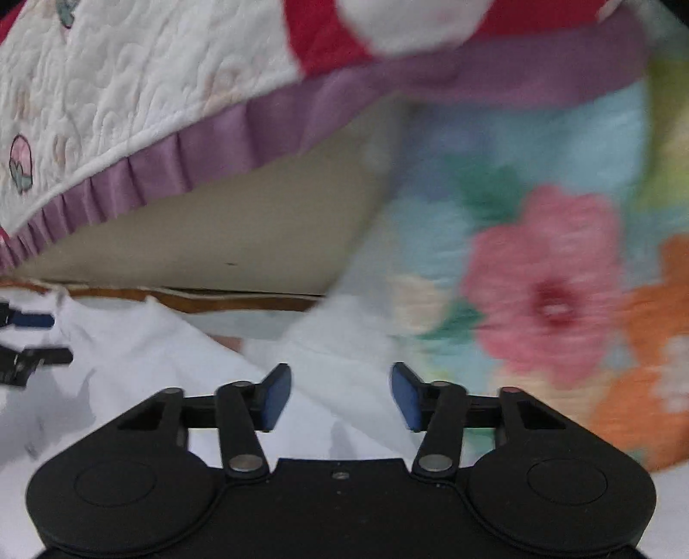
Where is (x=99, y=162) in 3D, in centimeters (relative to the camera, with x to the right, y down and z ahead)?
(-19.7, -11.1, 19.0)

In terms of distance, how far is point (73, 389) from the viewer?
23.3 cm

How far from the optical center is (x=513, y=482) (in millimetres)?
47

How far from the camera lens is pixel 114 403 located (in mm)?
230

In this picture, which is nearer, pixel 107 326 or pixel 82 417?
pixel 82 417

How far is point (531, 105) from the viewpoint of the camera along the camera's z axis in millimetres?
136

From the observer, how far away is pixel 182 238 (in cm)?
26.5

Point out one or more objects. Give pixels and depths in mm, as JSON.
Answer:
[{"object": "pleated purple frill", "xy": [207, 142], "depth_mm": 174}, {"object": "flowered bedspread", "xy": [547, 275], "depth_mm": 204}]

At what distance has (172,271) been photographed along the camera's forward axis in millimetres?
295

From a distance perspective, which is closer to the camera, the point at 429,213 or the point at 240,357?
the point at 429,213

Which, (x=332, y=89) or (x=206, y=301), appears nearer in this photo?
(x=332, y=89)

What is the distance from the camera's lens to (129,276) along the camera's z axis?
0.972 feet

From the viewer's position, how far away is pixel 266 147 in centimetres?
17.3

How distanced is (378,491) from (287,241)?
247mm

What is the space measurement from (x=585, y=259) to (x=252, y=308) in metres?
0.300

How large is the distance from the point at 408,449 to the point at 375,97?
0.237 meters

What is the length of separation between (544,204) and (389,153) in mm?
113

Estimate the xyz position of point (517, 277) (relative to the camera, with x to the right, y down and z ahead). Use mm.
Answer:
(131, -16, 216)
